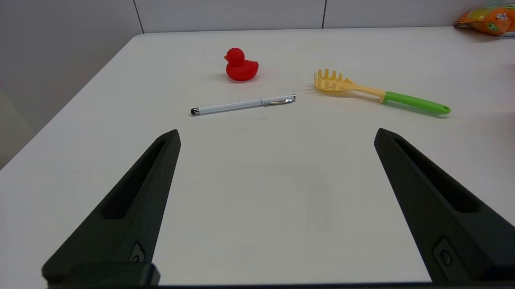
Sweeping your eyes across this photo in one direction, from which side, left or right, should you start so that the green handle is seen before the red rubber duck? Right.
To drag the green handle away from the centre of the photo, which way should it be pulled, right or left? Right.
